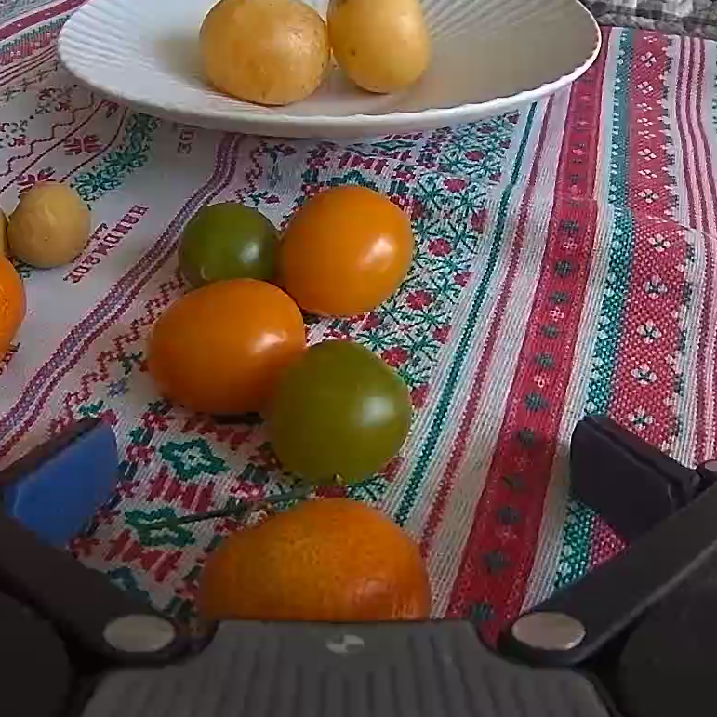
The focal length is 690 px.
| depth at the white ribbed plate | 11 in. |
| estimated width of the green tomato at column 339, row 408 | 1 in. |
